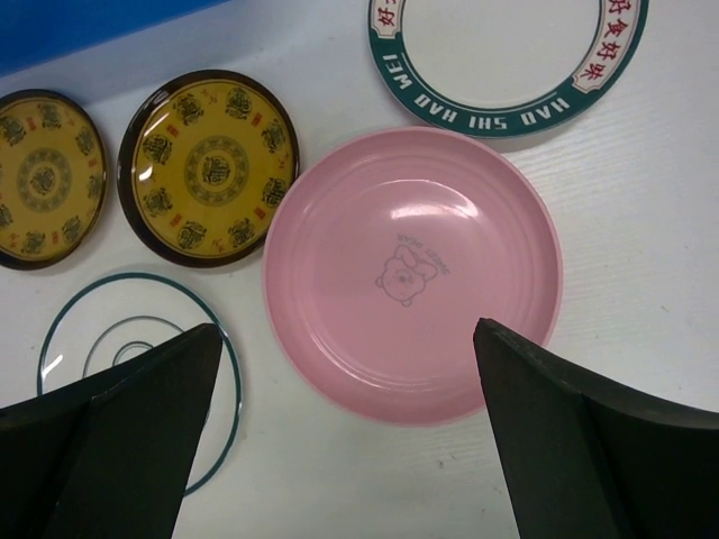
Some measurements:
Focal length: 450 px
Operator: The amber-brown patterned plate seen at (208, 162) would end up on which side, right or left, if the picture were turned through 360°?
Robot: Left
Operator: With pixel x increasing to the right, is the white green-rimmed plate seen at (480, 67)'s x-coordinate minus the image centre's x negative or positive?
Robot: Positive
